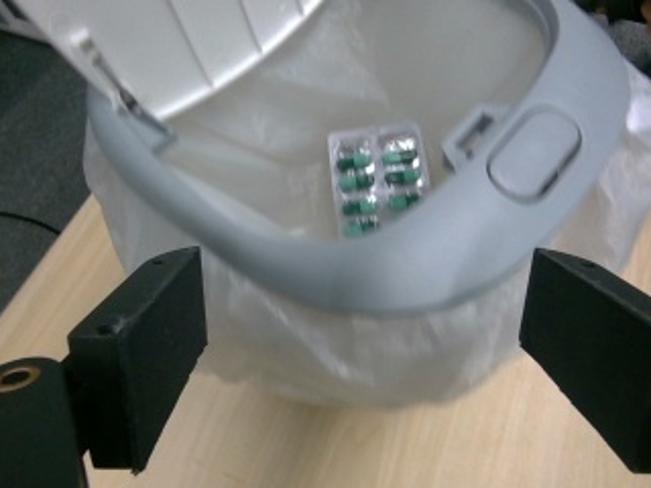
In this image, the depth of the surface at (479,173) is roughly 6 inches.
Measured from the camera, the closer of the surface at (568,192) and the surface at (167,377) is the surface at (167,377).
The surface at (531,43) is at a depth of 8 inches.
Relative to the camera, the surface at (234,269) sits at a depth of 6 inches.
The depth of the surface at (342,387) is 6 inches.
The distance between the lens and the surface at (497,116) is 6 inches.
